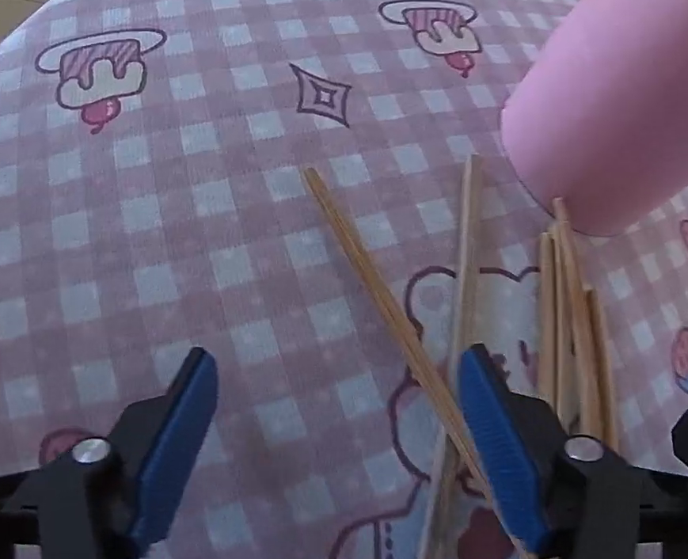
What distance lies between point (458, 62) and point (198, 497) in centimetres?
19.9

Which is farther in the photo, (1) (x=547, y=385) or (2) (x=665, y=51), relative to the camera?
(1) (x=547, y=385)

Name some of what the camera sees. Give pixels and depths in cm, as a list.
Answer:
- pink cup (643, 99): 12.3 cm
- pink checked cloth (176, 217): 14.7 cm

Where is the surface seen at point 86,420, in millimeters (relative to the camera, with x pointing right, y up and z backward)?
(-71, -41, -120)

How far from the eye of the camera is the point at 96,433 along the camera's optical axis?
0.120m

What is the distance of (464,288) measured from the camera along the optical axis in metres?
0.159

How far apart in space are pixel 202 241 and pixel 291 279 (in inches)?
1.19

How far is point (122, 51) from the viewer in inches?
6.42

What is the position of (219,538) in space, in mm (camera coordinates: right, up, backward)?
(-34, -72, -118)

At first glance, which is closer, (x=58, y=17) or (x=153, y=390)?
(x=153, y=390)

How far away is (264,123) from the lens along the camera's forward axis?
166 mm

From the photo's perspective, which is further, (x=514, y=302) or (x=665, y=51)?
(x=514, y=302)

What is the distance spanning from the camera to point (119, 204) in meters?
0.143

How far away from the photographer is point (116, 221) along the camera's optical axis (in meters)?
0.141

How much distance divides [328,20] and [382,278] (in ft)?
0.390

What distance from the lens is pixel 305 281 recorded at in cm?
15.0

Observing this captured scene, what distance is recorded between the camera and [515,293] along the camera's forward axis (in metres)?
0.166

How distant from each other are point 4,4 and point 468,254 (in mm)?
1457
